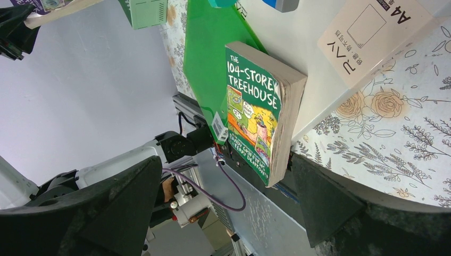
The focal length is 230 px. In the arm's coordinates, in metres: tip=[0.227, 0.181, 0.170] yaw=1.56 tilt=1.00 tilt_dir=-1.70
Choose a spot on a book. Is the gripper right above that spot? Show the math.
Book: pixel (265, 84)
Going straight down, the gripper lands at: (375, 81)
Offset right in the image ≈ -0.099 m
Offset up in the image ≈ -0.039 m
Image right, in the arm's axes = (cos(yaw), sin(yaw)) = (cos(1.56), sin(1.56)) = (0.011, 1.000)
Image up, in the arm's axes = (-sin(yaw), cos(yaw)) = (-1.000, 0.011)
Move = offset right × image right + offset up × image up = -0.099 × (0.011, 1.000) + (-0.039) × (-1.000, 0.011) = (0.038, -0.099) m
Target = tip + move = (0.227, 0.181) + (0.038, -0.099) = (0.265, 0.082) m
Distance to move = √(0.038² + (-0.099)²) = 0.106 m
Lined up (within 0.02 m)? 0.106 ≥ 0.02, so no
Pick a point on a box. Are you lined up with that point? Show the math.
Box: pixel (376, 28)
Going straight down, the gripper lands at: (375, 81)
Offset right in the image ≈ -0.011 m
Offset up in the image ≈ 0.049 m
Image right, in the arm's axes = (cos(yaw), sin(yaw)) = (cos(1.56), sin(1.56)) = (0.011, 1.000)
Image up, in the arm's axes = (-sin(yaw), cos(yaw)) = (-1.000, 0.011)
Move = offset right × image right + offset up × image up = -0.011 × (0.011, 1.000) + 0.049 × (-1.000, 0.011) = (-0.049, -0.010) m
Target = tip + move = (0.227, 0.181) + (-0.049, -0.010) = (0.178, 0.171) m
Distance to move = √((-0.049)² + (-0.010)²) = 0.050 m
Lined up (within 0.02 m)? 0.050 ≥ 0.02, so no
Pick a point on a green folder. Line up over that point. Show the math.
Green folder: pixel (216, 26)
Going straight down, the gripper lands at: (375, 81)
Offset right in the image ≈ -0.277 m
Offset up in the image ≈ -0.031 m (measured in the arm's xy plane; from this camera angle, the point appears above the landing spot)
Image right, in the arm's axes = (cos(yaw), sin(yaw)) = (cos(1.56), sin(1.56)) = (0.011, 1.000)
Image up, in the arm's axes = (-sin(yaw), cos(yaw)) = (-1.000, 0.011)
Move = offset right × image right + offset up × image up = -0.277 × (0.011, 1.000) + (-0.031) × (-1.000, 0.011) = (0.028, -0.277) m
Target = tip + move = (0.227, 0.181) + (0.028, -0.277) = (0.255, -0.096) m
Distance to move = √(0.028² + (-0.277)²) = 0.278 m
Already lined up (within 0.02 m)? 0.278 ≥ 0.02, so no
